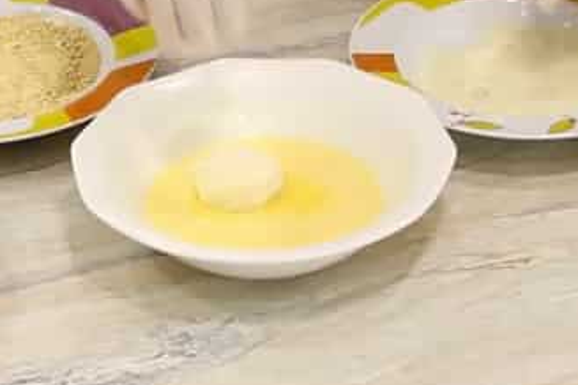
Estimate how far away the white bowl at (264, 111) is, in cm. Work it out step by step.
Edge pixels: (70, 161), (453, 171)
Actual size ≈ 22.0 cm
Size in pixels = √((453 − 70)² + (171 − 161)²) = 383 px
Focal length ≈ 1500 px
Distance from the camera = focal length × actual size ÷ size in pixels = 1500 × 22.0 ÷ 383 = 86.2 cm
